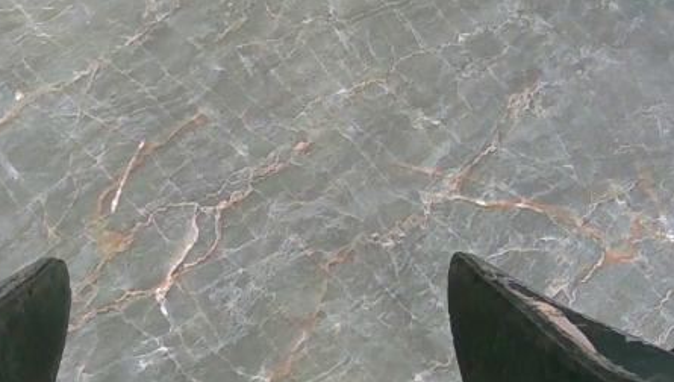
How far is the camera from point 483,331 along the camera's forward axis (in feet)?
0.421

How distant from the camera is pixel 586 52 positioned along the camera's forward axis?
0.332 metres

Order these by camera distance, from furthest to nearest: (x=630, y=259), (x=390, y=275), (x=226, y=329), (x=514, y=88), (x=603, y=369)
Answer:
(x=514, y=88) → (x=630, y=259) → (x=390, y=275) → (x=226, y=329) → (x=603, y=369)

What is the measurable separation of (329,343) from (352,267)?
32 mm

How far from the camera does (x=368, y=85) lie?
0.298 m

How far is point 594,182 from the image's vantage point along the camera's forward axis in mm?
301

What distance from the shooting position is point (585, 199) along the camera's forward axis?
0.296 metres

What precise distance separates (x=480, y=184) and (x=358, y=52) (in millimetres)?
81

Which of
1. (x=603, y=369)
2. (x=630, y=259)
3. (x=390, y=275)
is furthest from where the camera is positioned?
(x=630, y=259)

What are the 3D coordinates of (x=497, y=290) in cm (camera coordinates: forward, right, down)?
(12.3, 2.9, 1.8)

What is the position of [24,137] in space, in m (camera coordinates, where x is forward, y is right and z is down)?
(0.254, -0.127, -0.022)

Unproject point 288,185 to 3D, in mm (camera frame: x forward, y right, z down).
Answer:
(270, -21, -2)

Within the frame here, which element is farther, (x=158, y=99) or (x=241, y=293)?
(x=158, y=99)

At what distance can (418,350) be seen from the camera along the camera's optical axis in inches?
9.94

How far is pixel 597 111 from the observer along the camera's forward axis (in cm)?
31.7

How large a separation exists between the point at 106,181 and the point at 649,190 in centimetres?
23.5

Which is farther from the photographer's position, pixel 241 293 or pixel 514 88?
pixel 514 88

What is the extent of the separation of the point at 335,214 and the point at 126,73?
4.27 inches

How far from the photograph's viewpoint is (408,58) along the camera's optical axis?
30.9 cm

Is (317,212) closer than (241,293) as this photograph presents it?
No

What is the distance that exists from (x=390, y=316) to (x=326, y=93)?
101 mm

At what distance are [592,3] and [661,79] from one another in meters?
0.051

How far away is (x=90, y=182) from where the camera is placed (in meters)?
0.252
